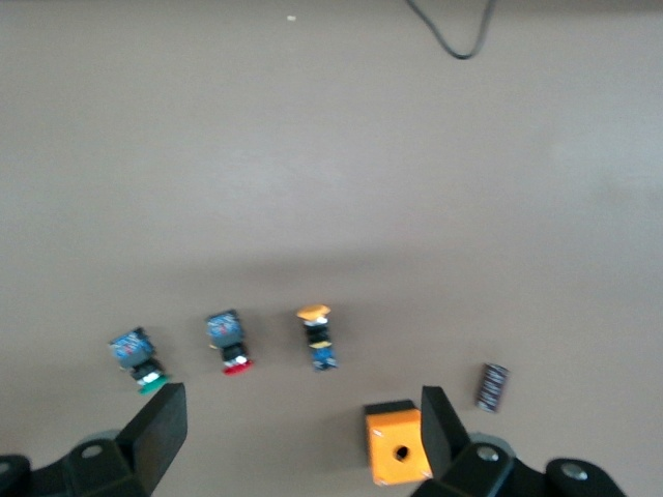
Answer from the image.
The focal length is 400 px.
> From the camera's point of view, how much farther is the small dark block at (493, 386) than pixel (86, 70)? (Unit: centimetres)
7.6 centimetres
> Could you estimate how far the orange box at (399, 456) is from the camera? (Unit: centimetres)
51.3 centimetres
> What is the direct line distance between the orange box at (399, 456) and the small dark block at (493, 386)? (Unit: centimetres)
16.1 centimetres
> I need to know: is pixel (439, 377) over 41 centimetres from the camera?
Yes
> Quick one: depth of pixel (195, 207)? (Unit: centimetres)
50.5 centimetres
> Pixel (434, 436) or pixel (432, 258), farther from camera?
Pixel (432, 258)
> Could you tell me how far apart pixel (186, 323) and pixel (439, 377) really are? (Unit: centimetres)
35.4 centimetres
